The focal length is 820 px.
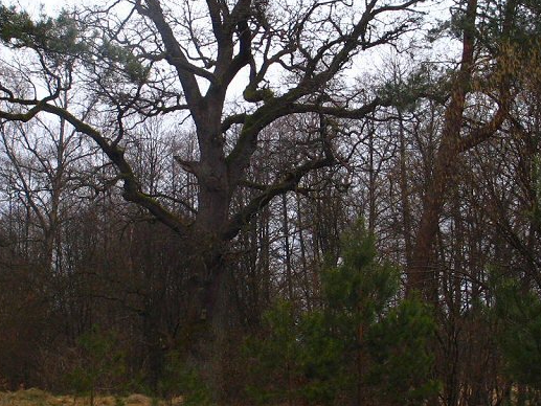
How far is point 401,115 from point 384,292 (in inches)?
180

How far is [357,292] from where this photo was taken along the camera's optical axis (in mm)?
10551

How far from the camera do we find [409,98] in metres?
13.7

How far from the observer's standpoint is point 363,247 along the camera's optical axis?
34.8 ft

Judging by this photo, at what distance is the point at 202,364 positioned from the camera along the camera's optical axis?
1470 cm

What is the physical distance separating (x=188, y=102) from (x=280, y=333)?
252 inches

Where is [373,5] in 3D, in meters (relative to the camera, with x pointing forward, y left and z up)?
(14.88, -1.87, 3.61)

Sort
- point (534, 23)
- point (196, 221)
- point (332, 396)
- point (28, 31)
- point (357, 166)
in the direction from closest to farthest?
1. point (28, 31)
2. point (332, 396)
3. point (534, 23)
4. point (196, 221)
5. point (357, 166)

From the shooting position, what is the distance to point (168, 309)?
1936 centimetres

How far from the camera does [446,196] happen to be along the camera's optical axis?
13.7 metres

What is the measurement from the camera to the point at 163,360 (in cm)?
1569

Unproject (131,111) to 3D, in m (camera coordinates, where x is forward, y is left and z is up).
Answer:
(15.13, 2.60, 1.71)

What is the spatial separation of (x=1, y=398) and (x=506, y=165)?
25.7ft

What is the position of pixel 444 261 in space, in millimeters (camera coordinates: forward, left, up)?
(15895, -3304, -1096)

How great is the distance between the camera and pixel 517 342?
634 cm

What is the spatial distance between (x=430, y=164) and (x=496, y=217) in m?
2.77

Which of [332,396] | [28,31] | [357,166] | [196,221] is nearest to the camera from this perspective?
[28,31]

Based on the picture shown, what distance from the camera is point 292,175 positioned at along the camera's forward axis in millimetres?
15066

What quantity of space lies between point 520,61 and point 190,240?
21.7 feet

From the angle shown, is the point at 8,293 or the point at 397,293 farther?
the point at 8,293

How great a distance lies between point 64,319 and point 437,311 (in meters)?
9.56

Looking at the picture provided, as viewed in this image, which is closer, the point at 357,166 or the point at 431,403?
the point at 431,403

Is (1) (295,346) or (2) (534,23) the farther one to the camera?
(2) (534,23)
